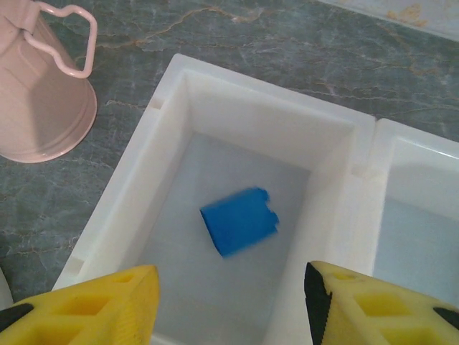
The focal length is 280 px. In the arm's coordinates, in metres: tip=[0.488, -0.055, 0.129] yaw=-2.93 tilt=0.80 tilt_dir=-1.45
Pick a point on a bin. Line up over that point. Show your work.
Bin: pixel (173, 94)
Going straight down, the gripper lands at: (216, 276)
Offset right in the image: about -0.028 m
Offset up in the image: about 0.095 m
Image right, in the arm's axes = (cos(yaw), sin(yaw)) = (cos(-2.93), sin(-2.93)) = (-0.978, -0.210)
Image up, in the arm's axes = (-sin(yaw), cos(yaw)) = (0.210, -0.978)
Move = offset right * image right + offset up * image up = -0.028 * (-0.978, -0.210) + 0.095 * (0.210, -0.978) = (0.047, -0.087) m
Goal = tip + move = (0.488, -0.055) + (0.047, -0.087) = (0.535, -0.142) m
Distance to move = sqrt(0.047^2 + (-0.087)^2) = 0.099 m
Lined up already (within 0.02 m)? 0.099 >= 0.02, so no
